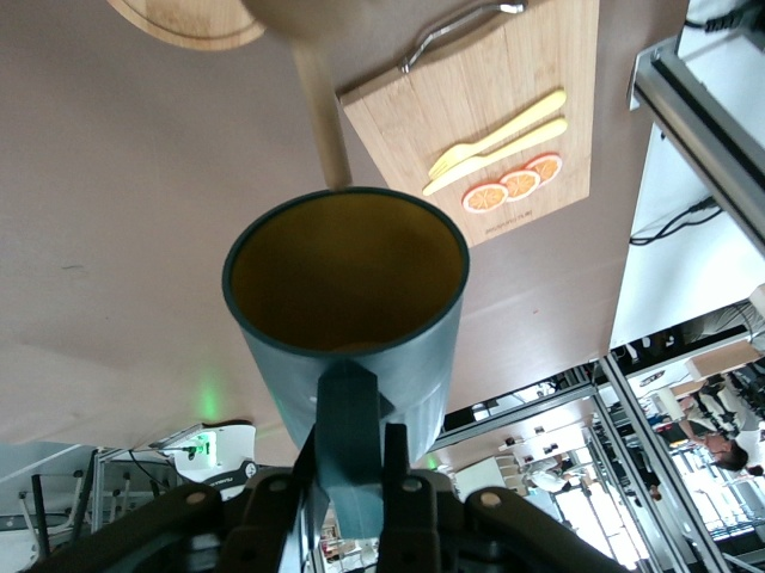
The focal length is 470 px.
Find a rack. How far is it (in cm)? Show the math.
Location: (191, 18)
Edges: (135, 25), (261, 25)
Size in pixels = 261 - 135 = 126 px
Real size ≈ 8.6 cm
Distance from the camera = focal length · real size / size in pixels = 470 · 8.6 / 126 = 32.1 cm
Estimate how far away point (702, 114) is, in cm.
44.3
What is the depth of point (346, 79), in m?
0.413
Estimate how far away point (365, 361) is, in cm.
13.8
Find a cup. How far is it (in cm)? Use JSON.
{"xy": [347, 305], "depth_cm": 22.1}
